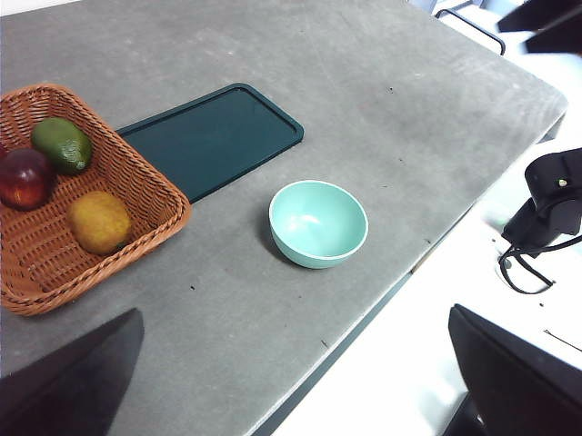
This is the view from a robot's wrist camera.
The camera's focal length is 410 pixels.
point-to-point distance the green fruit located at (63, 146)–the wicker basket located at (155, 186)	12 centimeters
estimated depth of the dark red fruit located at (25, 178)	44 centimeters
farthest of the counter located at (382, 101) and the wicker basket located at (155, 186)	the counter
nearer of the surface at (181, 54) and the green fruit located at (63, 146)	the green fruit located at (63, 146)
